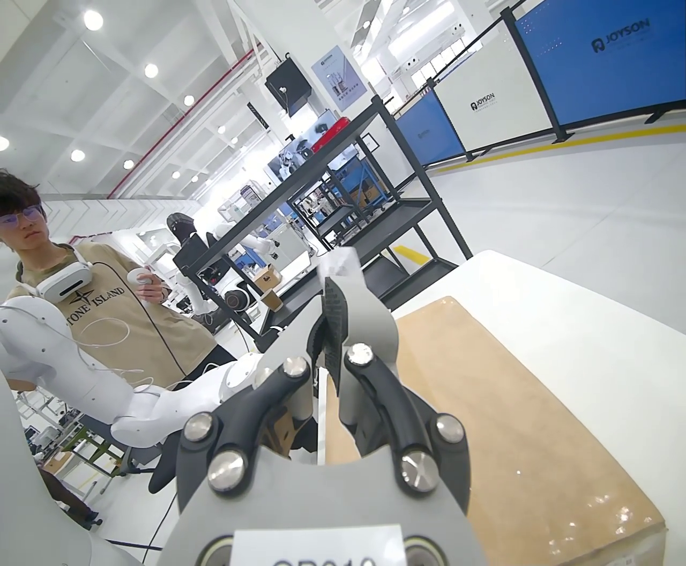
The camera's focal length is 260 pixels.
What's the camera depth reading for pixel column 77, row 394, in m? Answer in JSON.
Answer:
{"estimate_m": 0.452}
How far off is pixel column 342, row 523 from pixel column 77, row 394, in m? Answer in JSON.
Answer:
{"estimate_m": 0.630}
How far from the camera would you say pixel column 344, row 503 is, in m? Answer in JSON.
Answer:
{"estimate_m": 0.064}
